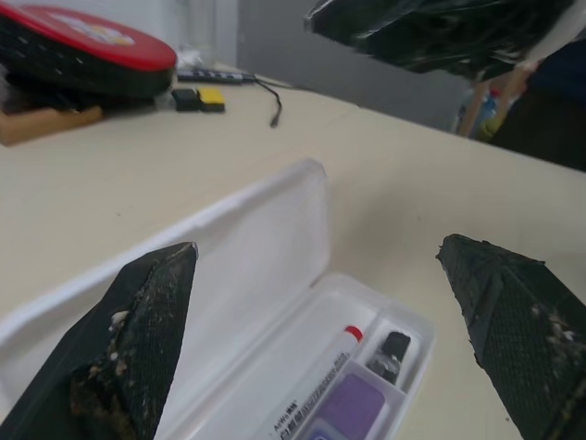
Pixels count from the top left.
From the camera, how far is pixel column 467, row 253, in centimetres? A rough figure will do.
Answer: 9
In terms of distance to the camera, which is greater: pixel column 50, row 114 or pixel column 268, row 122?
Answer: pixel column 268, row 122
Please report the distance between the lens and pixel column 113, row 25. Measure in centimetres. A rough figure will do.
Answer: 56
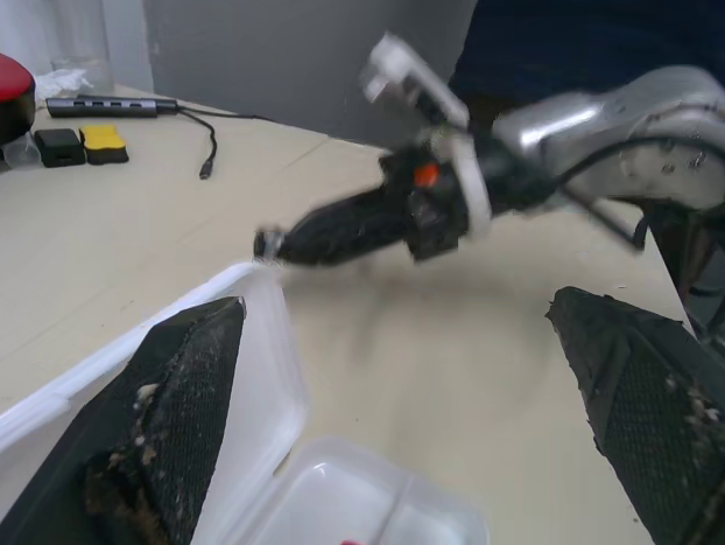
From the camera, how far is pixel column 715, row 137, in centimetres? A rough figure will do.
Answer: 22
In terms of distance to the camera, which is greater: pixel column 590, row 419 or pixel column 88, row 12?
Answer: pixel column 88, row 12
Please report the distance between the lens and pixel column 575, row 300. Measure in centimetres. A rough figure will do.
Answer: 10
